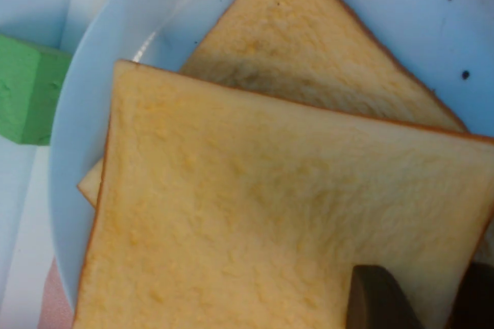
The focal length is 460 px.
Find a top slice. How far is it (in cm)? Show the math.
Position in the image: (270, 210)
Endpoints: (96, 212), (463, 275)
Size in pixels = √((463 − 96)² + (275 − 212)²) = 372 px
Real size ≈ 10.5 cm
Distance from the camera = focal length × real size / size in pixels = 460 × 10.5 / 372 = 13.0 cm
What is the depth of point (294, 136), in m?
0.124
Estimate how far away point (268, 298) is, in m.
0.124
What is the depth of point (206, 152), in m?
0.132
